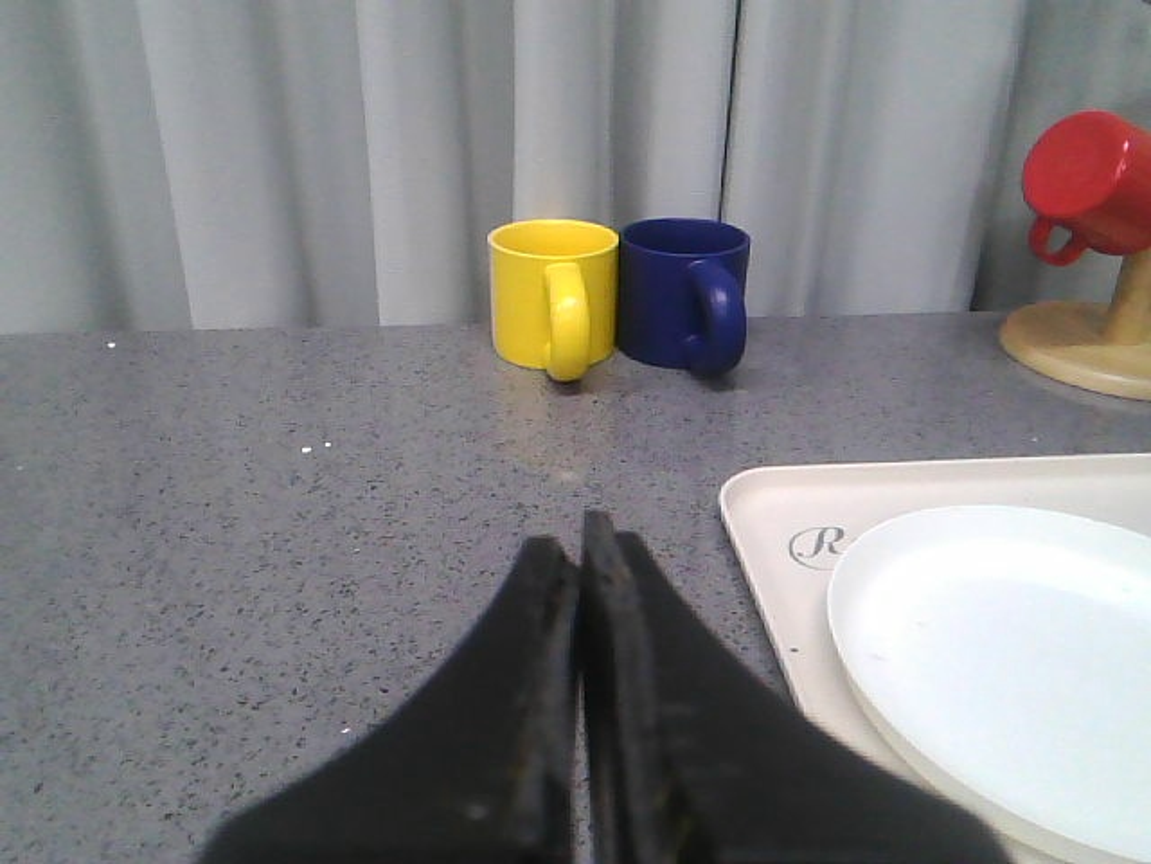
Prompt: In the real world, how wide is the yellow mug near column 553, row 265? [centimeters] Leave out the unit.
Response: 8.5

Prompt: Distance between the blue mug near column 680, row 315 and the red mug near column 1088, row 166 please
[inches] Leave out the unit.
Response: 9.8

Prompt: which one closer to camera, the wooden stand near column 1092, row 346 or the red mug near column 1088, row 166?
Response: red mug

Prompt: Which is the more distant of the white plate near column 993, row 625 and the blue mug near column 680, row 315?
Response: blue mug

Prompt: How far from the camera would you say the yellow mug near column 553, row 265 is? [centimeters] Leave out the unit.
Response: 56.4

